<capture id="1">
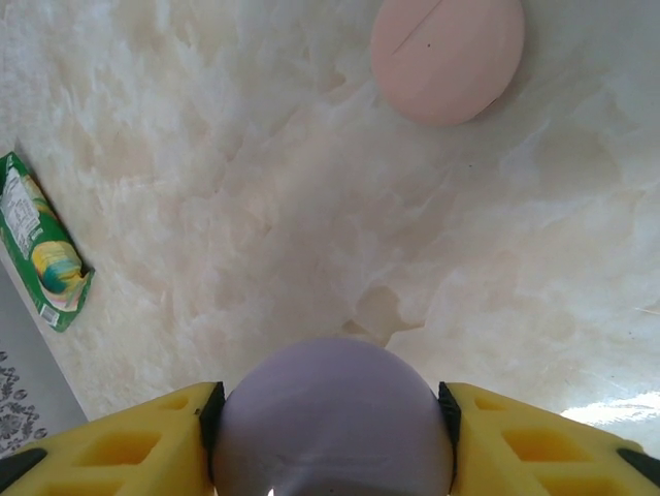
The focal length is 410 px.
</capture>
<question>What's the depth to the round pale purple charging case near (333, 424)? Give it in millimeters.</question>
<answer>76 millimetres</answer>
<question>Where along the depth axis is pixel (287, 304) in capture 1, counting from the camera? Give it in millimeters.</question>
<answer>231 millimetres</answer>
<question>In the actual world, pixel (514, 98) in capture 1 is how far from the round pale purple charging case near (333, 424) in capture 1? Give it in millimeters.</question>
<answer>118 millimetres</answer>
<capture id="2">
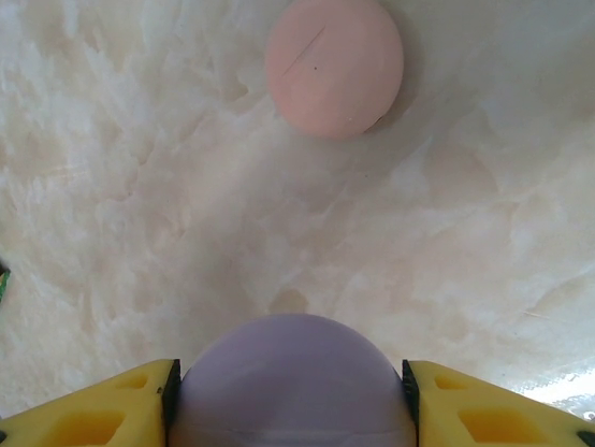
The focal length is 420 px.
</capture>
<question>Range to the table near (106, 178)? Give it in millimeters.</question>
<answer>253 millimetres</answer>
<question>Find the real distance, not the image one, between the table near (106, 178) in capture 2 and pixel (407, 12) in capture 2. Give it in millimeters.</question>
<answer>194 millimetres</answer>
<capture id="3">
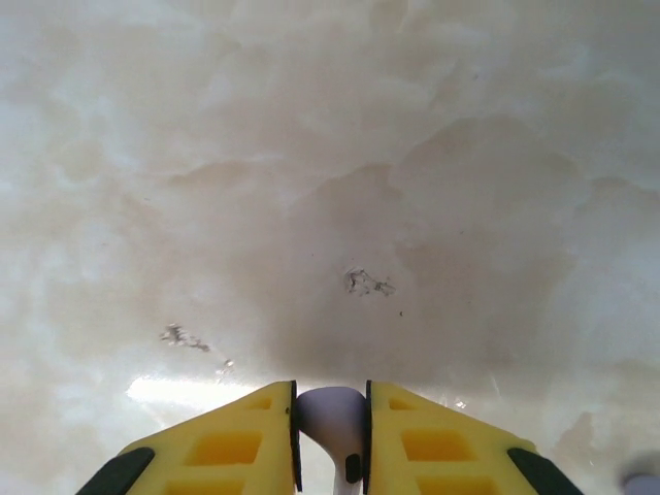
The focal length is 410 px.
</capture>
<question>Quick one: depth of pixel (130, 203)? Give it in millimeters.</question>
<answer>110 millimetres</answer>
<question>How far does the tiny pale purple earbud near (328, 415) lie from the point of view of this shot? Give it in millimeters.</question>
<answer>88 millimetres</answer>
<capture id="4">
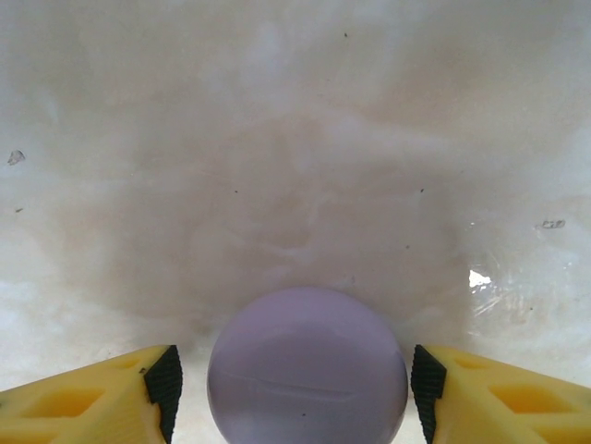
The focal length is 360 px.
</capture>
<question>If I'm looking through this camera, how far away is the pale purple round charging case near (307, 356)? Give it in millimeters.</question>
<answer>82 millimetres</answer>
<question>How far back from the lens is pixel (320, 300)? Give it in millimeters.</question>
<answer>89 millimetres</answer>
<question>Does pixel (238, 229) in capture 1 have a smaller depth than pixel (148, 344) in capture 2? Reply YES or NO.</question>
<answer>YES</answer>
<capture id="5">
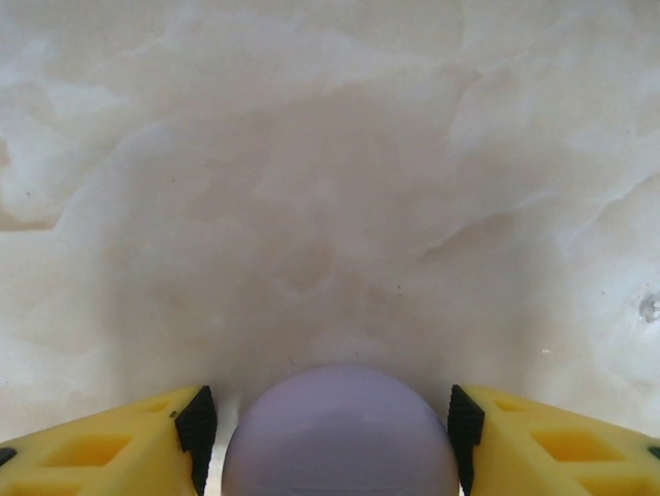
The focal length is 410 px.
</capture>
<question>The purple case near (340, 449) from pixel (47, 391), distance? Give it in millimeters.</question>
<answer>68 millimetres</answer>
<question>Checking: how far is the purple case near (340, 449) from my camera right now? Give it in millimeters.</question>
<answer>76 millimetres</answer>
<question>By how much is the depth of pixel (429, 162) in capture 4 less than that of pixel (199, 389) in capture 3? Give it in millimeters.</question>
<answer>31 millimetres</answer>
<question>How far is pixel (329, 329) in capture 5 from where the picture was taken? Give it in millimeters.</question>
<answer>91 millimetres</answer>
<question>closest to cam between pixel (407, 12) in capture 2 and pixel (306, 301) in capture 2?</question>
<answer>Pixel (407, 12) in capture 2</answer>
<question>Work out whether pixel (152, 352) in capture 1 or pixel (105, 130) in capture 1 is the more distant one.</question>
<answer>Pixel (152, 352) in capture 1</answer>
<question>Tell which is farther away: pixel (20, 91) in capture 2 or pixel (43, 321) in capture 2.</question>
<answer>Pixel (43, 321) in capture 2</answer>
